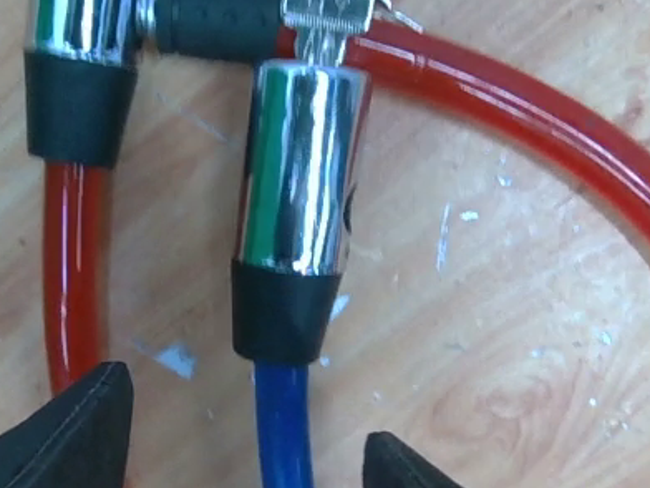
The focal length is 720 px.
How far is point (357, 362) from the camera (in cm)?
17.8
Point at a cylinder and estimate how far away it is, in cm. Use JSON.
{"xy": [307, 97], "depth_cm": 13.6}
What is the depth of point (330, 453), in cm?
18.4
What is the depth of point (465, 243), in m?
0.169
